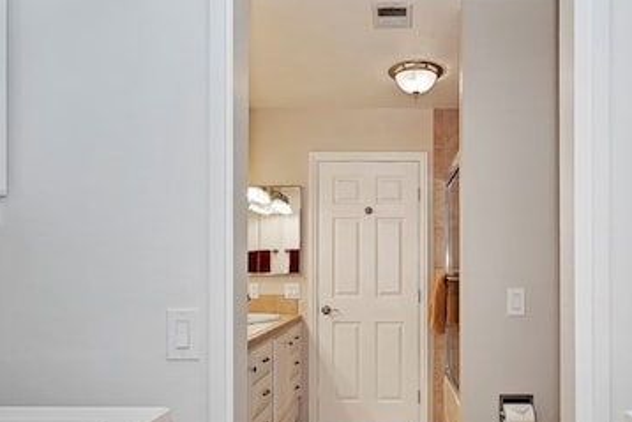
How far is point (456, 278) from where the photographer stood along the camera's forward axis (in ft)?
12.1

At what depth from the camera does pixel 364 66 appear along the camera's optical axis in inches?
142

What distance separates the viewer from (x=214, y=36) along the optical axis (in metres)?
1.52

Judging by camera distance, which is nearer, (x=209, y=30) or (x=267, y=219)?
(x=209, y=30)

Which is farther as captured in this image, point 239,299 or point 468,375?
point 468,375

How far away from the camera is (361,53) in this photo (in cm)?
341

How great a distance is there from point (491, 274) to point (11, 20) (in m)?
1.92

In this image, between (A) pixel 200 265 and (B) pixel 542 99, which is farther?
(B) pixel 542 99

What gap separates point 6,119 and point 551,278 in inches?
81.7

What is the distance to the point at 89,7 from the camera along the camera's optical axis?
158 centimetres

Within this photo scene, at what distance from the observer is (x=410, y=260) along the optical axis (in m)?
4.48

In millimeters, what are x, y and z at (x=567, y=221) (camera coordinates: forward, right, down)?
(1443, 641, 25)

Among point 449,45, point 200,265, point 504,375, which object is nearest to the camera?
point 200,265

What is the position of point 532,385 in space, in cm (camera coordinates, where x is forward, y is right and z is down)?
(246, 96, 77)

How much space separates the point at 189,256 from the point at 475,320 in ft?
4.90

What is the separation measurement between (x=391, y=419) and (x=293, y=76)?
8.48 feet

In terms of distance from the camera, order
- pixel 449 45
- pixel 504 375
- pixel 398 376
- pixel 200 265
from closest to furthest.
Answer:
pixel 200 265, pixel 504 375, pixel 449 45, pixel 398 376

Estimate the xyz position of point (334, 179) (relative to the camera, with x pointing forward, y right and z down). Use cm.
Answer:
(462, 16, -23)

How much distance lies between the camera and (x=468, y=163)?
260 centimetres

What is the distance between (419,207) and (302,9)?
6.73 ft

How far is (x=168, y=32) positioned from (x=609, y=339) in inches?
51.5

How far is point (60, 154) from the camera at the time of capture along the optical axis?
1.55 meters

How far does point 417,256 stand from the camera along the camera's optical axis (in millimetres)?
4471
